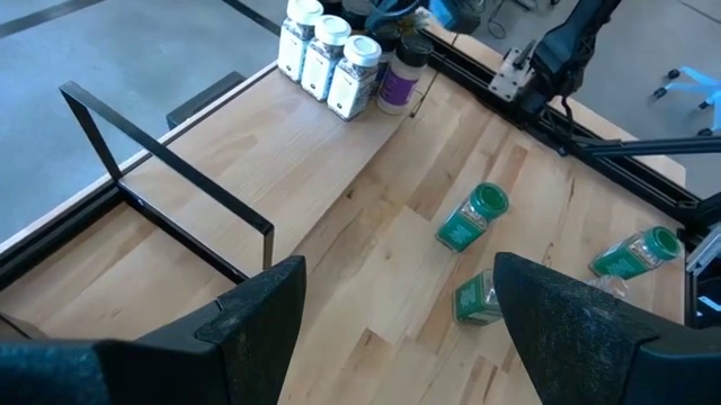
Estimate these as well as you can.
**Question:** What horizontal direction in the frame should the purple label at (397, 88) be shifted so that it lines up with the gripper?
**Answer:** Left.

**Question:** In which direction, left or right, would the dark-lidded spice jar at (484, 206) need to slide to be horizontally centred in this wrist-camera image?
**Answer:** Left.

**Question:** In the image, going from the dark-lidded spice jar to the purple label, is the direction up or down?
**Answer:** Up.

